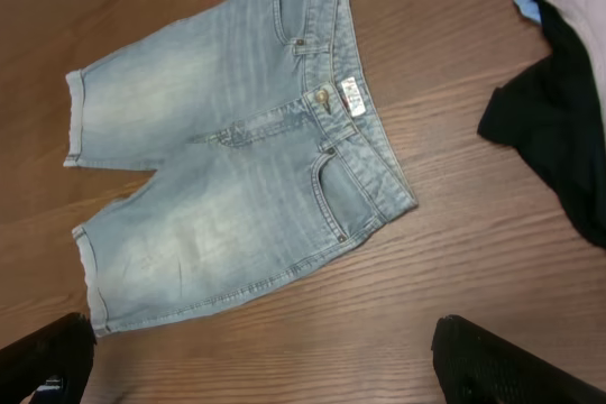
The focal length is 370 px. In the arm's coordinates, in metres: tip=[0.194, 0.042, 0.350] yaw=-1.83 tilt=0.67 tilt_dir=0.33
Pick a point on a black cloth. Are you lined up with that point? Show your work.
Black cloth: pixel (541, 119)
Going straight down, the gripper lands at: (388, 263)
Gap right in the image ≈ 0.152 m
Gap up in the image ≈ 0.146 m
Image right, in the arm's axes = (cos(yaw), sin(yaw)) = (cos(-1.83), sin(-1.83)) = (-0.256, -0.967)
Image up, in the arm's axes = (-sin(yaw), cos(yaw)) = (0.967, -0.256)
Move = gap right × image right + gap up × image up = 0.152 × (-0.256, -0.967) + 0.146 × (0.967, -0.256) = (0.102, -0.184) m
Target = tip + move = (0.194, 0.042) + (0.102, -0.184) = (0.296, -0.142) m
Length of the move = √(0.102² + (-0.184)²) = 0.210 m
Lined up (within 0.02 m)? 0.210 ≥ 0.02, so no
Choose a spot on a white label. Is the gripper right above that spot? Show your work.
White label: pixel (349, 85)
Going straight down, the gripper lands at: (388, 263)
Gap right in the image ≈ -0.041 m
Gap up in the image ≈ 0.226 m
Image right, in the arm's axes = (cos(yaw), sin(yaw)) = (cos(-1.83), sin(-1.83)) = (-0.256, -0.967)
Image up, in the arm's axes = (-sin(yaw), cos(yaw)) = (0.967, -0.256)
Move = gap right × image right + gap up × image up = -0.041 × (-0.256, -0.967) + 0.226 × (0.967, -0.256) = (0.229, -0.018) m
Target = tip + move = (0.194, 0.042) + (0.229, -0.018) = (0.423, 0.024) m
Length of the move = √(0.229² + (-0.018)²) = 0.230 m
Lined up (within 0.02 m)? 0.230 ≥ 0.02, so no
